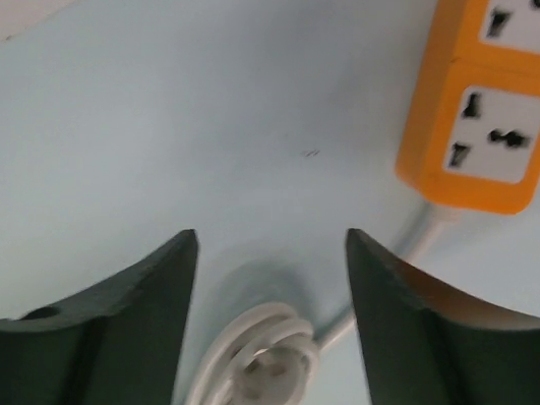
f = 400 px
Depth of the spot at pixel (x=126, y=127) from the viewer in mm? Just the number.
184
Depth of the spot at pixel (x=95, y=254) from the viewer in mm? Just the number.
203
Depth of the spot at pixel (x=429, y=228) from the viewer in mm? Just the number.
197
